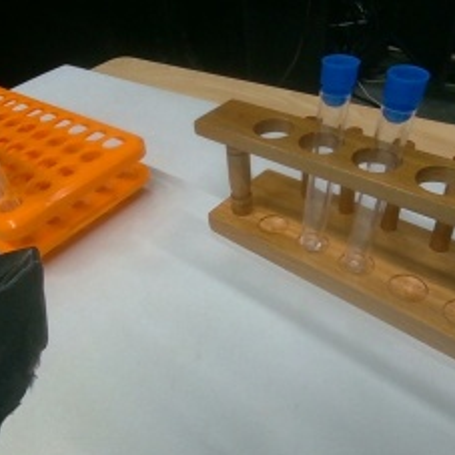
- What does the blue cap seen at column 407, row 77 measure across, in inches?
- My estimate is 0.6 in.
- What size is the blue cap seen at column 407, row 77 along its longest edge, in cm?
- Around 2.4 cm long.
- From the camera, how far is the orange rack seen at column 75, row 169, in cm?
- Its depth is about 30.8 cm.
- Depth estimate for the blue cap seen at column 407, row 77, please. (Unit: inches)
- 6.9 in or so.
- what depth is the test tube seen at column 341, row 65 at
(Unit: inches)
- It's about 7.5 in away.
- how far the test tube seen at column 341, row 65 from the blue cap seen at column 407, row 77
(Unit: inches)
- Around 1.1 in, point to point.
